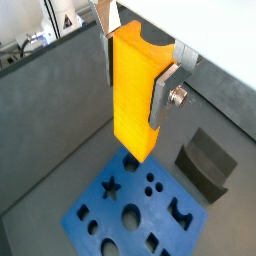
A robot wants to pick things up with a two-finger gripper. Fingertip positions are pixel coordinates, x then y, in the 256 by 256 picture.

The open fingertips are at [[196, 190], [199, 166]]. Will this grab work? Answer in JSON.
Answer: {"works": true}

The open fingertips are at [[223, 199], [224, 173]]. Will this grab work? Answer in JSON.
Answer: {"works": false, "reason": "off_balance"}

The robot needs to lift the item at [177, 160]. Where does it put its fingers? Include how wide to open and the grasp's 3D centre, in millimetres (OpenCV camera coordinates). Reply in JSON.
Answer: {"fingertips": [[196, 194], [200, 164]], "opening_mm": 64, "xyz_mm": [187, 95, 394]}

